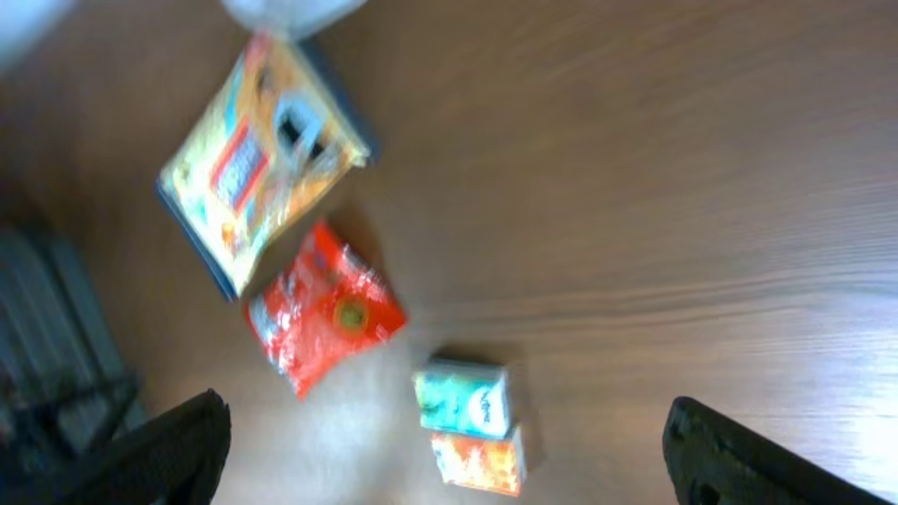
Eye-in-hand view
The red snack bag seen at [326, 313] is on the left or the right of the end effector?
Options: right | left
left
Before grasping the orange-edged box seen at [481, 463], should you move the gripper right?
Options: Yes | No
Yes
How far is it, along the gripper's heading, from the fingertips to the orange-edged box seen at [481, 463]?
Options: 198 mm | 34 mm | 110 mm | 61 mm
198 mm
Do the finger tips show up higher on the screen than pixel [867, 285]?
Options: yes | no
no
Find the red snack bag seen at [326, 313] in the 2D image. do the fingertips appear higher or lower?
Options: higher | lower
lower
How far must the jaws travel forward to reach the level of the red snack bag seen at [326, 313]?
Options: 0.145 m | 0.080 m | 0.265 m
0.265 m
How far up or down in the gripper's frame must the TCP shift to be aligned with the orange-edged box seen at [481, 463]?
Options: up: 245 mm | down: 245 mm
down: 245 mm
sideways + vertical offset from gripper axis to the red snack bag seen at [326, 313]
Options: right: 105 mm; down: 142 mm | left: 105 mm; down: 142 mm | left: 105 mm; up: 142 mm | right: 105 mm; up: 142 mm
left: 105 mm; down: 142 mm
